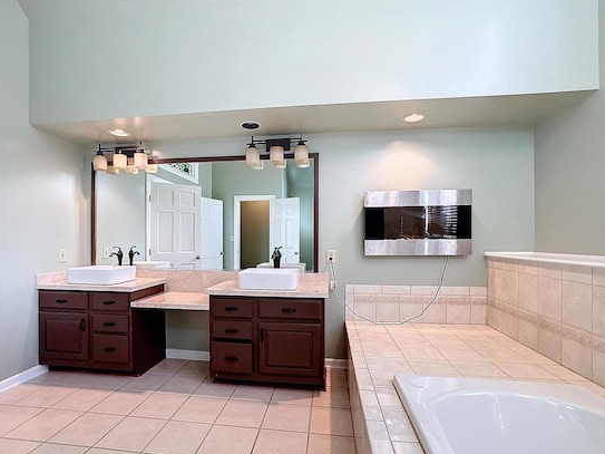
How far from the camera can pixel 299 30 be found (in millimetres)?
2265

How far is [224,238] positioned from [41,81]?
189 centimetres

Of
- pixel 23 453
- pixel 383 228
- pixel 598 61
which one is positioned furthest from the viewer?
pixel 383 228

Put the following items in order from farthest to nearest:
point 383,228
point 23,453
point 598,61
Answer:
1. point 383,228
2. point 598,61
3. point 23,453

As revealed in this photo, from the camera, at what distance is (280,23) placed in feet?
7.46

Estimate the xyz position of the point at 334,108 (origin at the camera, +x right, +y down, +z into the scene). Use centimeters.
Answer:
(22, -82, 236)

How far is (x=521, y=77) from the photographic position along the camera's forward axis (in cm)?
214

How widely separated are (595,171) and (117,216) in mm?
3802

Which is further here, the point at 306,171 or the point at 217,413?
the point at 306,171

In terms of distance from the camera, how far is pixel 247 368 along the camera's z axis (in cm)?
251

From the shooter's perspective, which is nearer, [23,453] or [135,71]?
[23,453]

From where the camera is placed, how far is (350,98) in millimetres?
2264

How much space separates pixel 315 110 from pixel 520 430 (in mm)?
2107

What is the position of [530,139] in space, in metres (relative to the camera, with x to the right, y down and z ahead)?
(1.82, -0.69, 2.77)

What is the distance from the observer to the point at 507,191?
9.16 ft

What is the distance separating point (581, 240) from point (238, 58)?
2569 mm

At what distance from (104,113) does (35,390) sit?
2.16 m

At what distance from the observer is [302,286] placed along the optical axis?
2787 mm

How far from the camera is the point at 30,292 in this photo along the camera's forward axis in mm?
2652

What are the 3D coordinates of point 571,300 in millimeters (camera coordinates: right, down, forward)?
(1510, 417, 1950)

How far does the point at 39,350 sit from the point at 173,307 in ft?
4.23

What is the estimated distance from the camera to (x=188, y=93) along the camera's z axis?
7.83 feet

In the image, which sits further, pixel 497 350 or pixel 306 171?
pixel 306 171
